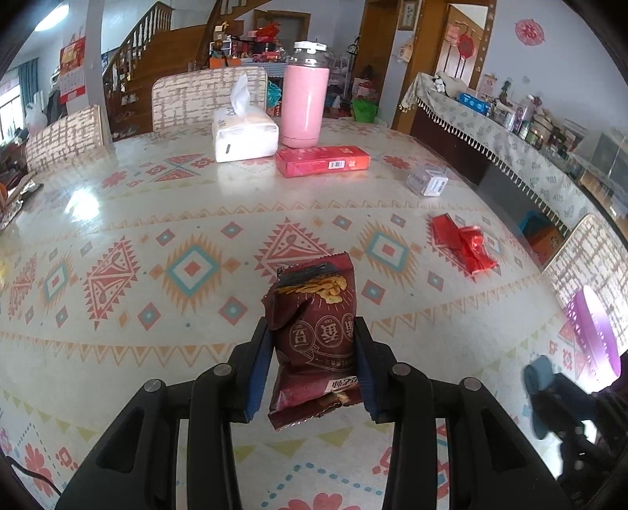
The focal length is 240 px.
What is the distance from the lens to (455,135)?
3.602 feet

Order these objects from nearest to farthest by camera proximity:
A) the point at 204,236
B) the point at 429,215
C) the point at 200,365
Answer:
the point at 200,365, the point at 204,236, the point at 429,215

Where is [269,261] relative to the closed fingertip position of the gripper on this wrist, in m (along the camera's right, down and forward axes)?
(-0.038, -0.034, 0.078)

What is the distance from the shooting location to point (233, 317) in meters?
0.169

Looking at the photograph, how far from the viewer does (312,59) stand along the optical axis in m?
0.264

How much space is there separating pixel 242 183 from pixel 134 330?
0.216 meters

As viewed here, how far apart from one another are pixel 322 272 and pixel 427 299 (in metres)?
0.134

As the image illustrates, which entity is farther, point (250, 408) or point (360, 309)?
point (360, 309)

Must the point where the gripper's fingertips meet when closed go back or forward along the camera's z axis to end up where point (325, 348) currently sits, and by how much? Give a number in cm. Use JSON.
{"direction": "back", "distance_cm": 3.7}

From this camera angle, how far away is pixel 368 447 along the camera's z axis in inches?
4.60

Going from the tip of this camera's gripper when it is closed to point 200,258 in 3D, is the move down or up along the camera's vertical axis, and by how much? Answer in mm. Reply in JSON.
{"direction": "up", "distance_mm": 37}

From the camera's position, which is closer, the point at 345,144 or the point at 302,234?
the point at 302,234

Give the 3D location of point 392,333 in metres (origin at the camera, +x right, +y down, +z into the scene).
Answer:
(0.063, 0.056, 0.175)

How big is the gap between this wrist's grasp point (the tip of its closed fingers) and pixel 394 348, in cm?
7.8

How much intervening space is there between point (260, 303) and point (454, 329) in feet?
0.550

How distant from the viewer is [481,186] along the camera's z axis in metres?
1.497

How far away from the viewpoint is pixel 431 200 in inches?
12.73

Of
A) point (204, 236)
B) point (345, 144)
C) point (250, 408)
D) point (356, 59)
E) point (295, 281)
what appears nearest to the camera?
point (250, 408)

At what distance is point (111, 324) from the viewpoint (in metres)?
0.143

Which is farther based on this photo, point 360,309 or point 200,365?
point 360,309

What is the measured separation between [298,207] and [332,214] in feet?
0.124

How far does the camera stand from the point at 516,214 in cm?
120.2

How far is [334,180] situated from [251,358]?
0.918 ft

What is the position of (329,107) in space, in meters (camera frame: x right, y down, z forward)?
(0.257, -2.399, 3.213)

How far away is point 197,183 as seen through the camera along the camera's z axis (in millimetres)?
281

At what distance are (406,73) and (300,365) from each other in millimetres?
2915

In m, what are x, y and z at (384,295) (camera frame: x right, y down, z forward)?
(0.062, 0.030, 0.199)
